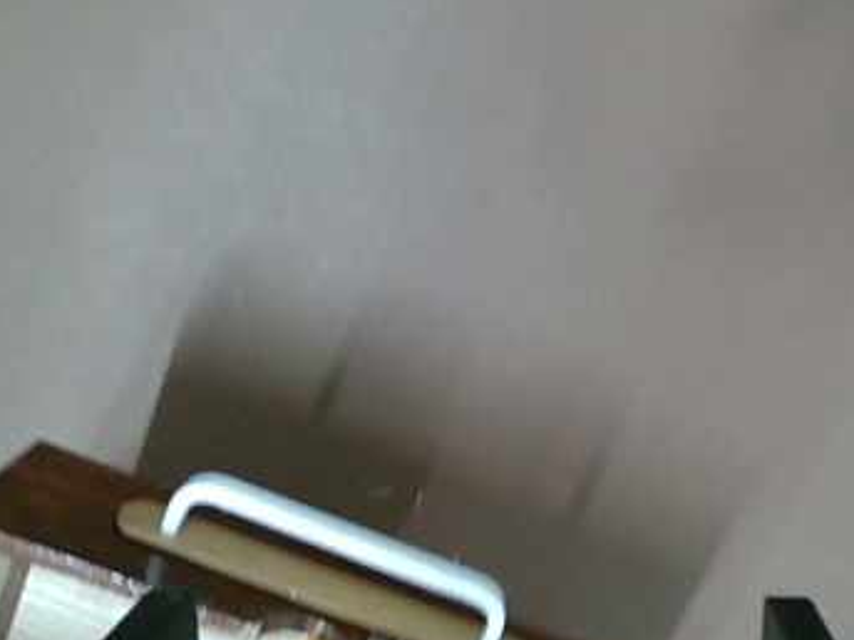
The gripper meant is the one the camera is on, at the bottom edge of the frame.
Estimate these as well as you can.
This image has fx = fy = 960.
Given the gripper's current pointing direction, how far ahead of the fingertips is the white handle?
Answer: About 0.269 m.
How far does the white handle sit to either side of the jaws?
Answer: It's 0.112 m to the left.
